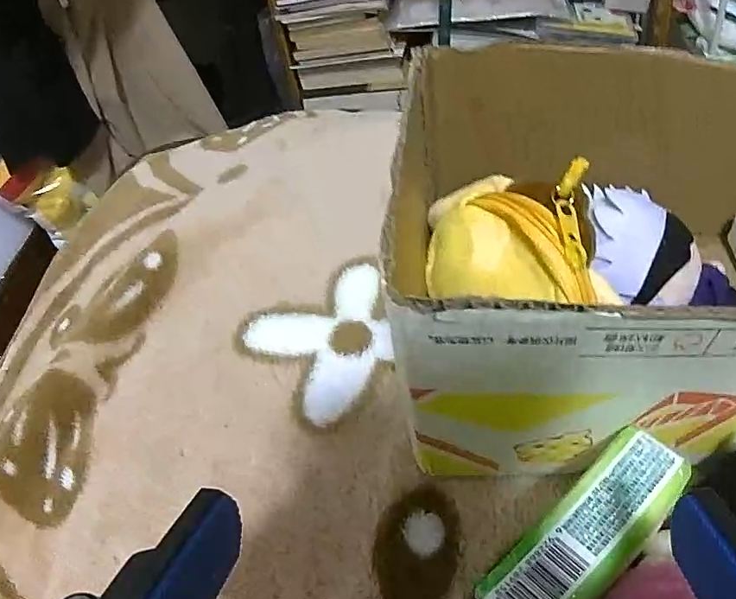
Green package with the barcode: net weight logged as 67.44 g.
I'd like the distance from the camera to point (348, 505). Use metres. Number only.
Answer: 0.204
Which is nearer in depth, the cardboard box seen at (689, 376) or point (415, 487)?
Answer: cardboard box seen at (689, 376)
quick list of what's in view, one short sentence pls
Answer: A cardboard box with plush items in it, a green package with a barcode, a patterned blanket, stacked books or papers, and the gripper's two dark blue fingertips.
Compare the depth of point (198, 539) and point (695, 267); which is closer to the camera?
Answer: point (198, 539)
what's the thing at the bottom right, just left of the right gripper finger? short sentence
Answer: It's a green package with a white printed label and a barcode.
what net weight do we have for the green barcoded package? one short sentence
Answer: The green package's net weight is logged as 67.44 g.
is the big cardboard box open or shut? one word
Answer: Open
